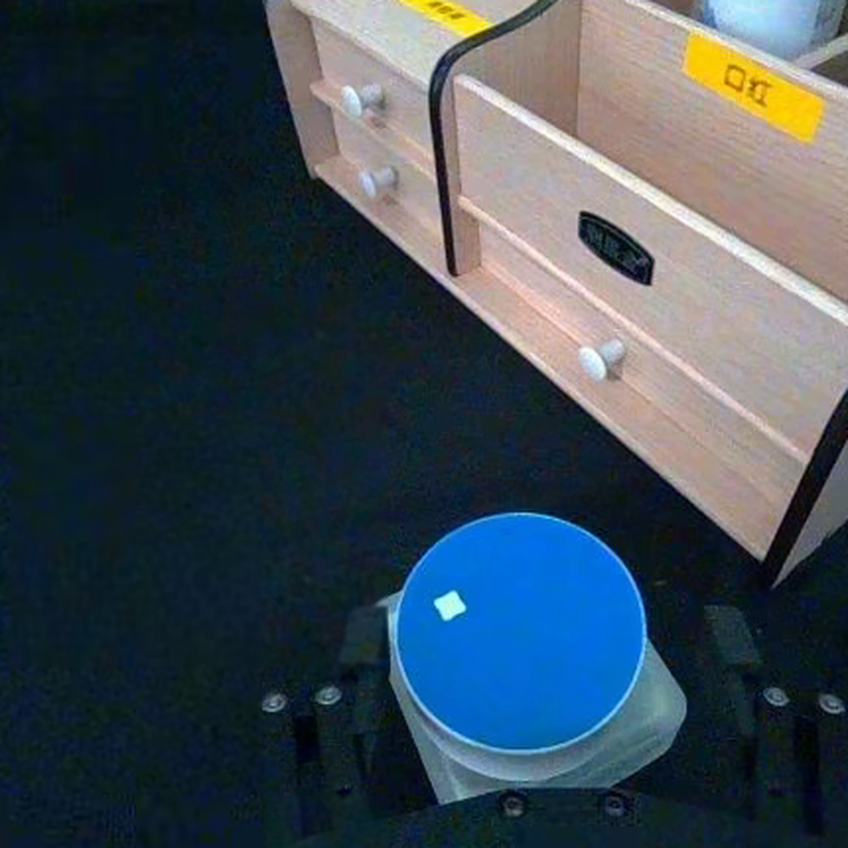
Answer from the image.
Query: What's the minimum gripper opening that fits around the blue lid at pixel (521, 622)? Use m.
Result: About 0.053 m, judging by the image.
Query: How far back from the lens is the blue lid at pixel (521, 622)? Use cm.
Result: I'd estimate 16.6 cm.
